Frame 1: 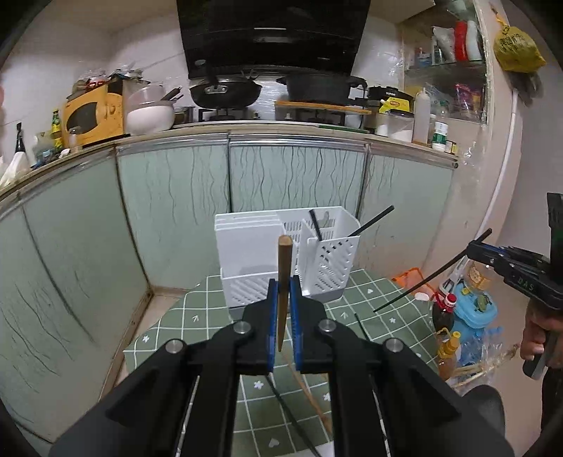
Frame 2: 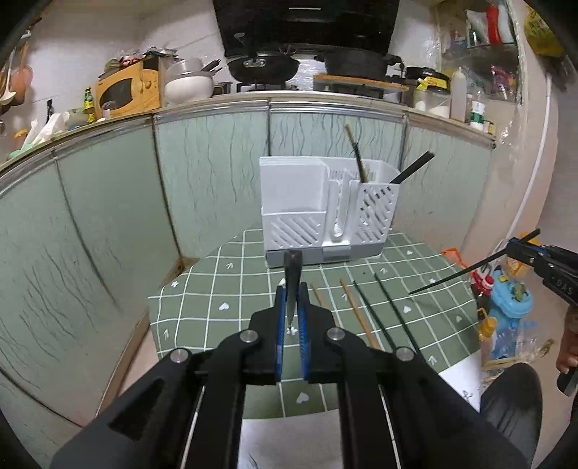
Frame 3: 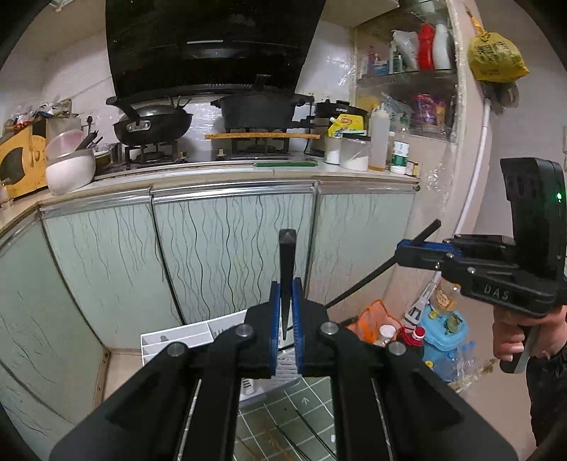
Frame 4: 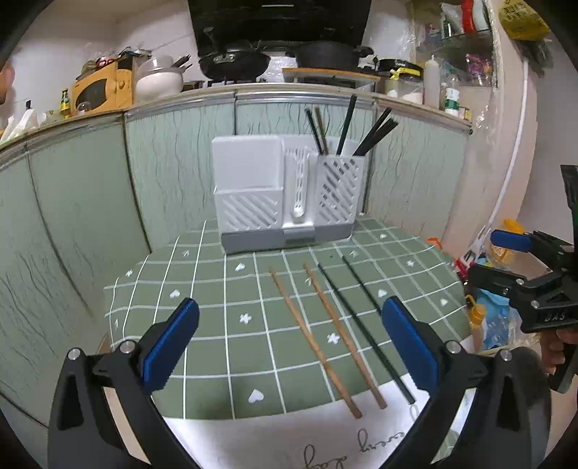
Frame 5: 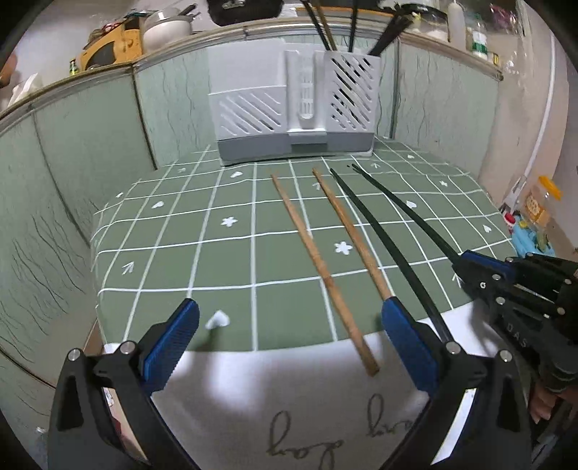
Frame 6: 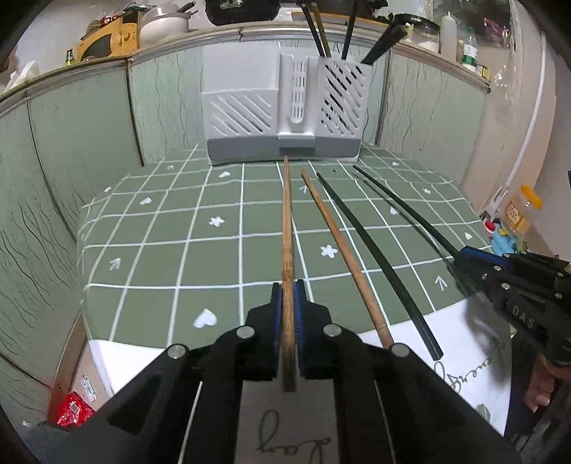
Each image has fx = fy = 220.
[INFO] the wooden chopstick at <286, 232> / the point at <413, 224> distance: 0.146 m
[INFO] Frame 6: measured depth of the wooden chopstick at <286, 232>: 0.179 m
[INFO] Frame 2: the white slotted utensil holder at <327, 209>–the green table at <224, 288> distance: 0.218 m
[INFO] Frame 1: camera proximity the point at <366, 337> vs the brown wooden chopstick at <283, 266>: the brown wooden chopstick at <283, 266>
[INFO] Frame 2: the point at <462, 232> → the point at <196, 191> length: 1.139 m
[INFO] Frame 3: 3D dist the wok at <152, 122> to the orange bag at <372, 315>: 1.060 m
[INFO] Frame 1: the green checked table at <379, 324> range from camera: 0.379 m
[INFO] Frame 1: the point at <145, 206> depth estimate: 0.700 m
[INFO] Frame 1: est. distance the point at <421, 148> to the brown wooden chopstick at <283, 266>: 0.796 m
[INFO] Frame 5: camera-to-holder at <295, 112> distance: 0.270 m
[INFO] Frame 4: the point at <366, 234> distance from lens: 0.443 m
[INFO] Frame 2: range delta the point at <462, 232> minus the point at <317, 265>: 0.354 m
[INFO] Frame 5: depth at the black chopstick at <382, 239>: 0.181 m
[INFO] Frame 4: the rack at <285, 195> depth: 0.343 m
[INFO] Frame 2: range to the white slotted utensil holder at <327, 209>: 0.362 m
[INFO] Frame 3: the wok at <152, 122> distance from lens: 0.535 m
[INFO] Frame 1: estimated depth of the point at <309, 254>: 0.354 m
